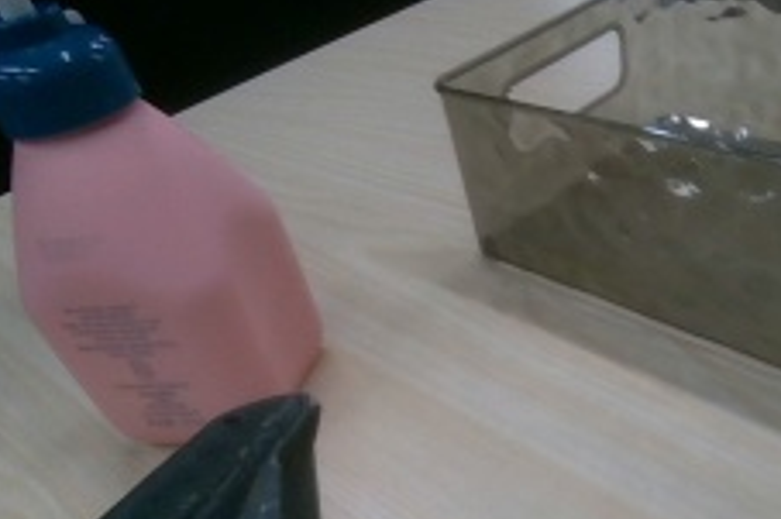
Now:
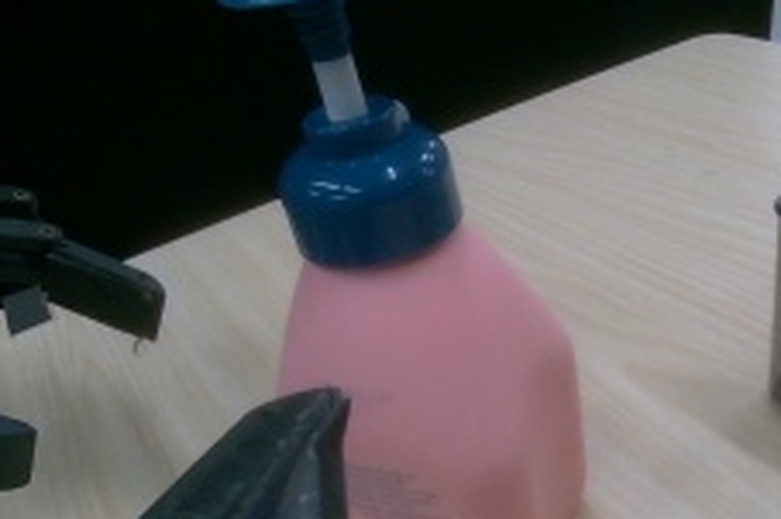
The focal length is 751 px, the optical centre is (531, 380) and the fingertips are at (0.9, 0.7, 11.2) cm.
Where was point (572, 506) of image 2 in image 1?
[315, 351]
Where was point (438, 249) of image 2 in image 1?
[120, 117]
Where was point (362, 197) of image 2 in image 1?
[43, 75]
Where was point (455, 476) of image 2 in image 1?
[172, 303]
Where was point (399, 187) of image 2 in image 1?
[76, 67]
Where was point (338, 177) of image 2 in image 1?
[19, 62]
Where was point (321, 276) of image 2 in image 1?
[25, 148]
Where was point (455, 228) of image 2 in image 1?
[133, 100]
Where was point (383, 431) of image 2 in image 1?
[104, 271]
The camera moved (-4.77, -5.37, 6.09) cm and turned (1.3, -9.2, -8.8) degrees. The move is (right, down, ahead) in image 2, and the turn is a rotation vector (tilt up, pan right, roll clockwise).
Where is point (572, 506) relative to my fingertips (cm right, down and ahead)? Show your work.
In image 1: (315, 351)
Lens distortion: small
With the camera's turn undone = (315, 351) rotated by (-1.3, 9.2, 8.8) degrees = (446, 346)
Disparity in y = 346 - 506 = -160 px
Pixels from centre = 346 - 380 = -34 px
Depth = (focal length × move down - pixels from centre × move ahead) / disparity = (751 × (-5.37) - (-34) × 6.09) / (-160) = (-4032.87 - (-207.06)) / (-160) = -3825.81 / (-160) = 23.9 cm
Right of the camera = (x - centre x) × depth / focal length = (572 - 531) × 23.9 / 751 = 1.3 cm
Down from the camera = (y - centre y) × depth / focal length = (506 - 380) × 23.9 / 751 = 4.0 cm
Offset = (right, down, depth) - fingertips = (1.3, 4.0, 23.9) - (0.9, 0.7, 11.2) = (0.4, 3.3, 12.7) cm
Would the fingertips close on that exact spot? no
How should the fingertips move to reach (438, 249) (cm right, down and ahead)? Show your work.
In image 1: (120, 117)
Lens distortion: small
With the camera's turn undone = (120, 117) rotated by (-1.3, 9.2, 8.8) degrees = (307, 106)
Disparity in y = 106 - 249 = -143 px
Pixels from centre = 106 - 380 = -274 px
Depth = (focal length × move down - pixels from centre × move ahead) / disparity = (751 × (-5.37) - (-274) × 6.09) / (-143) = (-4032.87 - (-1668.66)) / (-143) = -2364.21 / (-143) = 16.5 cm
Right of the camera = (x - centre x) × depth / focal length = (438 - 531) × 16.5 / 751 = -2.0 cm
Down from the camera = (y - centre y) × depth / focal length = (249 - 380) × 16.5 / 751 = -2.9 cm
Offset = (right, down, depth) - fingertips = (-2.0, -2.9, 16.5) - (0.9, 0.7, 11.2) = (-2.9, -3.6, 5.3) cm
Would the fingertips close on that exact spot? no
